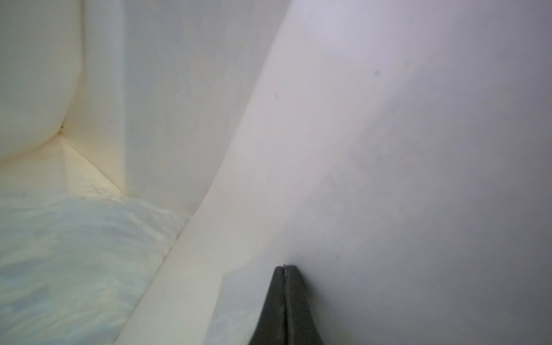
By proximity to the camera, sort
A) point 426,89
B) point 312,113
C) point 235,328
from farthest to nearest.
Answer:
1. point 235,328
2. point 312,113
3. point 426,89

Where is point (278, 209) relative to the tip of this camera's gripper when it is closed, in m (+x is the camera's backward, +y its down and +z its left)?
(-0.012, -0.030, 0.001)

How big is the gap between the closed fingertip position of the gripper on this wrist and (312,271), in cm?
1.7

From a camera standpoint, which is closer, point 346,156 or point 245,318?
point 346,156

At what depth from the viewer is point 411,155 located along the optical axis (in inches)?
2.83

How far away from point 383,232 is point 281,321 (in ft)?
0.166

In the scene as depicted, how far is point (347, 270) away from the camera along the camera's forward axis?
0.283ft

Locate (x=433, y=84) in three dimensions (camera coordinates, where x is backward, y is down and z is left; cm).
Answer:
(-6.4, -2.7, -5.1)

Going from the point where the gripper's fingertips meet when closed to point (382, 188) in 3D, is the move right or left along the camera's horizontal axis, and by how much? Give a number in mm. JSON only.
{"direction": "right", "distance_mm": 42}

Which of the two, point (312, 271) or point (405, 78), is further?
point (312, 271)

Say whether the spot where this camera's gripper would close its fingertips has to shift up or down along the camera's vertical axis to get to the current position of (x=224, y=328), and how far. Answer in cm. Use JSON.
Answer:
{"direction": "down", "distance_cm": 3.9}

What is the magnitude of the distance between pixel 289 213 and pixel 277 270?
0.026m

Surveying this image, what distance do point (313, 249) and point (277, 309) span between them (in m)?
0.033

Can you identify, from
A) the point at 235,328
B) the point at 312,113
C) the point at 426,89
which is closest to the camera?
the point at 426,89

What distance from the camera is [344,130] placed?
8.2 centimetres

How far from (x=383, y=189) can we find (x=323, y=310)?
0.193 ft

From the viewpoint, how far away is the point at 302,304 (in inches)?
2.77

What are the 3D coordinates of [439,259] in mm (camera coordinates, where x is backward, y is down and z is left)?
(-67, 29, -56)

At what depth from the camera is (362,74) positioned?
76 mm

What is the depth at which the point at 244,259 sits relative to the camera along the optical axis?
119 mm

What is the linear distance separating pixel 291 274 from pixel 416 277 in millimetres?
49

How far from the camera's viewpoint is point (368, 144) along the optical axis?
78mm

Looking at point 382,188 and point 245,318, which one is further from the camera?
point 245,318

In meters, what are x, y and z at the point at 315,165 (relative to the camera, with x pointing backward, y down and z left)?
(-0.093, -0.002, -0.018)

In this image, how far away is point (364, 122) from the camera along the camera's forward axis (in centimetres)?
7.7

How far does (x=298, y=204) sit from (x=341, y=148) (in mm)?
35

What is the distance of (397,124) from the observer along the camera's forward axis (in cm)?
7.1
